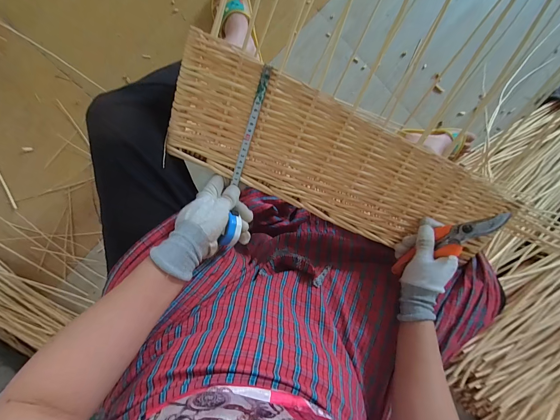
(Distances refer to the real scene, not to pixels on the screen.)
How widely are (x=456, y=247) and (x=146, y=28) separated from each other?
2.773ft

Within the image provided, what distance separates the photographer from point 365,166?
1.402 ft

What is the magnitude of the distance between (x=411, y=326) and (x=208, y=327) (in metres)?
0.299

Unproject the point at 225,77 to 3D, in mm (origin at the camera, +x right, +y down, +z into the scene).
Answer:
(-74, -181, 374)

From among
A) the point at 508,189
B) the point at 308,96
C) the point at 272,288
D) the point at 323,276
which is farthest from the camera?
the point at 508,189

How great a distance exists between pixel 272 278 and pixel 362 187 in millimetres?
215

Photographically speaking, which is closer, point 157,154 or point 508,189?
point 157,154

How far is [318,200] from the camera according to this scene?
0.456 m

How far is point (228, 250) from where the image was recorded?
1.494 feet

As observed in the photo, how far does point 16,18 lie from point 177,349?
858mm

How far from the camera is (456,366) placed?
25.28 inches

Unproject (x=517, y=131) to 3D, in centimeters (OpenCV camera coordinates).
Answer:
(69.2, -22.7, 79.4)

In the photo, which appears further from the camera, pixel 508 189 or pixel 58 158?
pixel 508 189

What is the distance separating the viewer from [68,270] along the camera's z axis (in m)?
0.712

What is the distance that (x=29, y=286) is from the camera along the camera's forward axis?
0.679 meters

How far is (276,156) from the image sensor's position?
1.401ft

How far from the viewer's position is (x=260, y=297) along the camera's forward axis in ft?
1.400

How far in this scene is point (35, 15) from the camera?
658mm

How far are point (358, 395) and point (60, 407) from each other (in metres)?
0.359

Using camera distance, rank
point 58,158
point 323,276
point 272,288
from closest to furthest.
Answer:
point 272,288 < point 323,276 < point 58,158

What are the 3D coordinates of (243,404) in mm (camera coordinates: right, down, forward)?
(-30, 162, 227)

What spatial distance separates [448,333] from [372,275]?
150mm

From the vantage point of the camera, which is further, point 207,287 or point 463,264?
point 463,264
